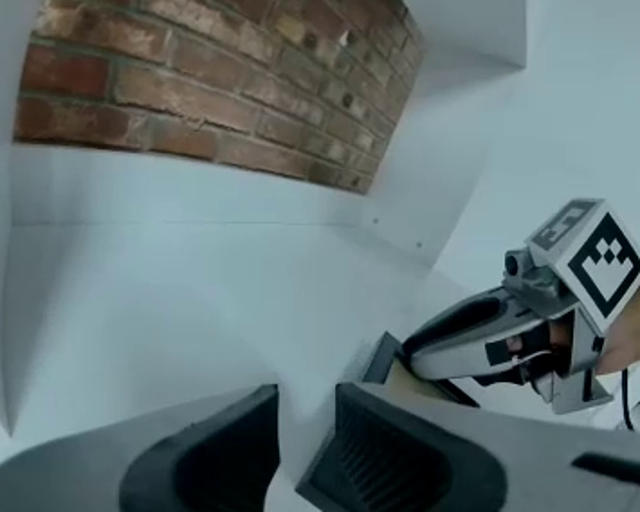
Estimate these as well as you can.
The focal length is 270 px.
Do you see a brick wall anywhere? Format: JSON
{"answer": true}
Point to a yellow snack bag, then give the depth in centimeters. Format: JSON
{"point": null, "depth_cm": null}
